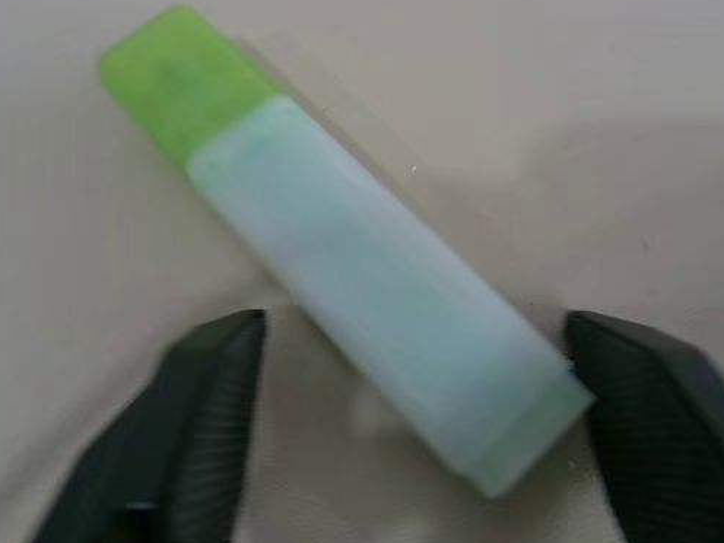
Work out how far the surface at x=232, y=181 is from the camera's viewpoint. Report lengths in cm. The surface at x=232, y=181 sits about 9.9 centimetres away.
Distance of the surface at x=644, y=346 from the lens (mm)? Roughly 77 millimetres.
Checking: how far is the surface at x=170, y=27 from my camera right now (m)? Roughly 0.108 metres.
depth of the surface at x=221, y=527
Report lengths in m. Maybe 0.075 metres.
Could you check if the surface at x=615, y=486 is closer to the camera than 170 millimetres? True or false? True.
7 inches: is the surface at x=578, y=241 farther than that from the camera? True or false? False.
